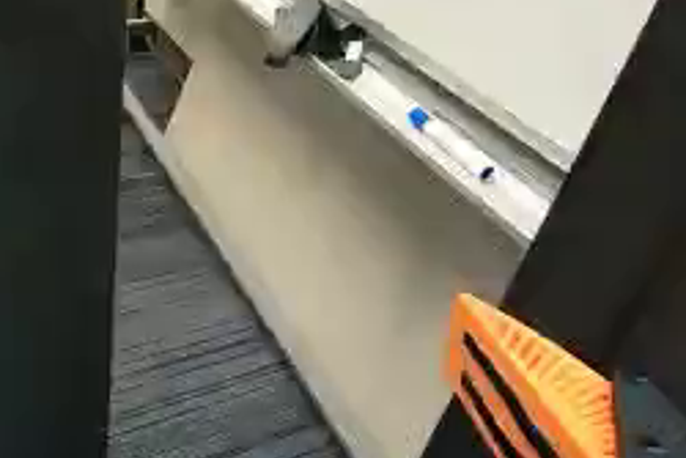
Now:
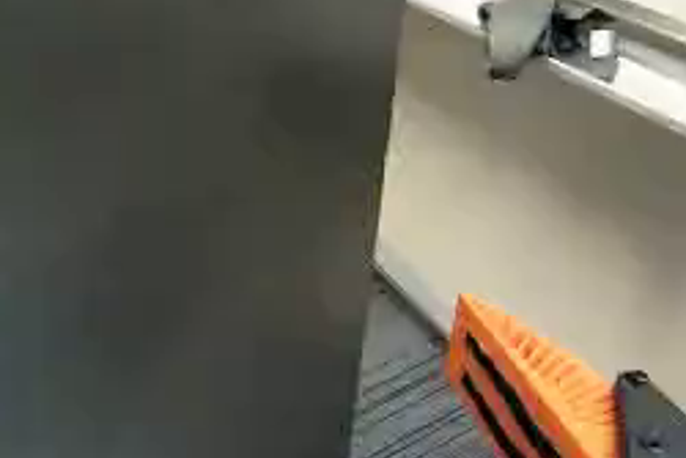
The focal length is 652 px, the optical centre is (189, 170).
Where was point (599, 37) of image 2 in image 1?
[353, 45]
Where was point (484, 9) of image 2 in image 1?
[280, 11]
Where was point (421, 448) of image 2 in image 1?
[213, 396]
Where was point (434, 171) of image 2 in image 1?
[273, 165]
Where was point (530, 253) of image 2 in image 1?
[328, 239]
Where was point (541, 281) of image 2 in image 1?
[333, 264]
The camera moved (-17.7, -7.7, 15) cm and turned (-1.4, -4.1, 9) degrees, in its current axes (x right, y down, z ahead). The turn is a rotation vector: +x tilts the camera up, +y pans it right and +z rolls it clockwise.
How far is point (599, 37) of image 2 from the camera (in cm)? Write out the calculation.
In image 1: (353, 45)
Lens distortion: small
Without the rotation = (353, 45) rotated by (1.4, 4.1, -9) degrees = (381, -3)
Shift in x = 381 - 599 = -218 px
Pixels from centre = 381 - 189 = 192 px
Depth = (focal length * move right - pixels from centre * move ahead) / shift = (652 * (-17.7) - 192 * 15) / (-218) = (-11540.4 - 2880) / (-218) = -14420.4 / (-218) = 66.1 cm
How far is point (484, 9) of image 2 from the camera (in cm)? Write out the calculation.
In image 1: (280, 11)
Lens distortion: small
Without the rotation = (280, 11) rotated by (1.4, 4.1, -9) degrees = (301, -24)
Shift in x = 301 - 484 = -183 px
Pixels from centre = 301 - 189 = 112 px
Depth = (focal length * move right - pixels from centre * move ahead) / shift = (652 * (-17.7) - 112 * 15) / (-183) = (-11540.4 - 1680) / (-183) = -13220.4 / (-183) = 72.2 cm
